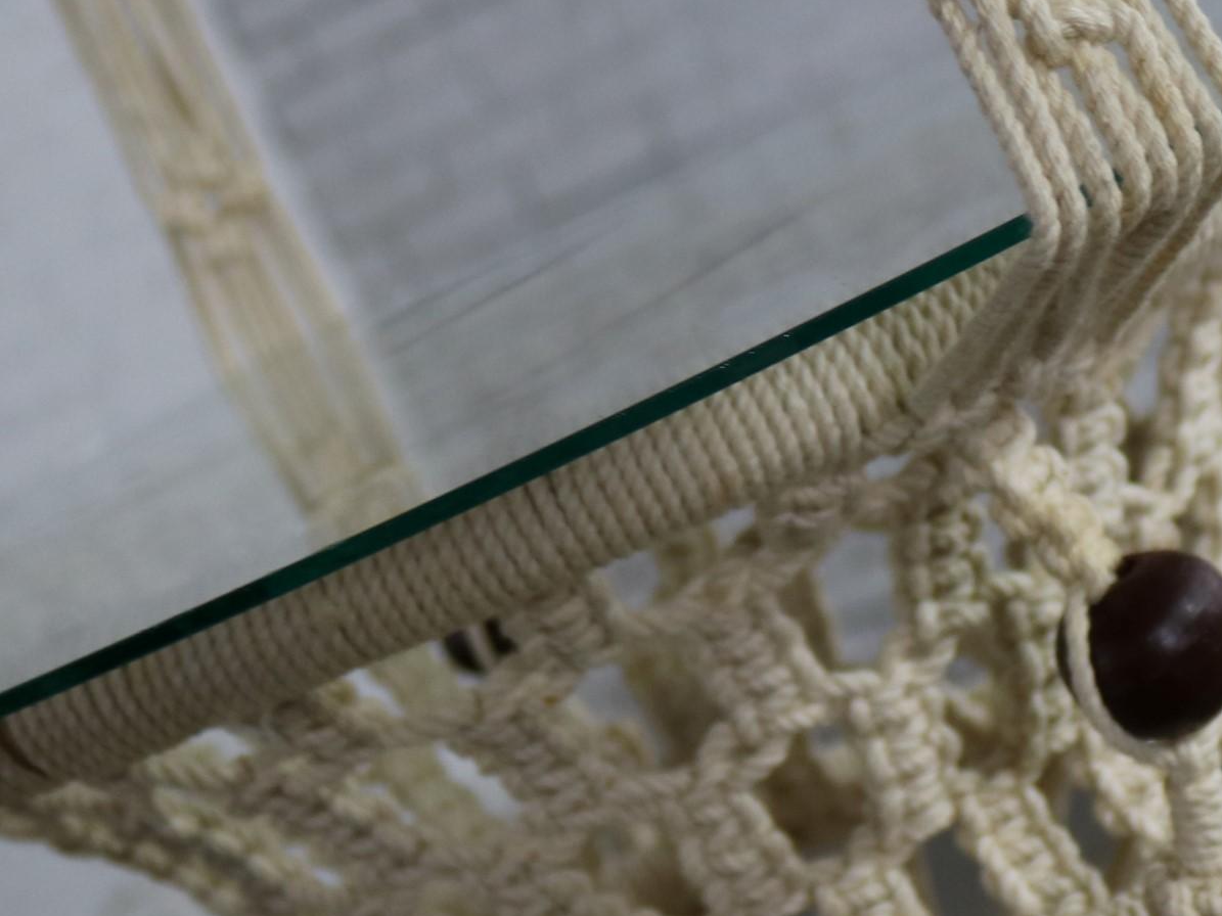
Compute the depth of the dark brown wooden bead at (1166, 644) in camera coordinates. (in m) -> About 0.366 m.
